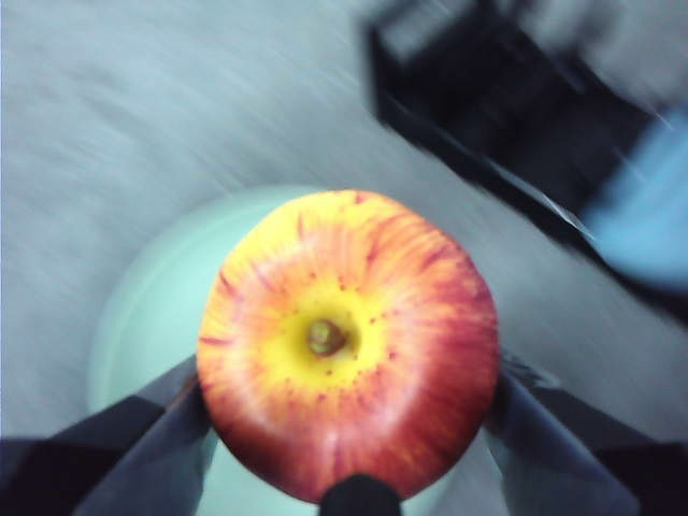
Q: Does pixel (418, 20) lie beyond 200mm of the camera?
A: Yes.
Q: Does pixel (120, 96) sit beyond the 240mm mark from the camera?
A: Yes.
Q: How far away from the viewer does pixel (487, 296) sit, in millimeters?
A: 112mm.
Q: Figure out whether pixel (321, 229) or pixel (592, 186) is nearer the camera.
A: Pixel (321, 229).
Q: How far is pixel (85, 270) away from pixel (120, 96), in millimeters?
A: 168mm.
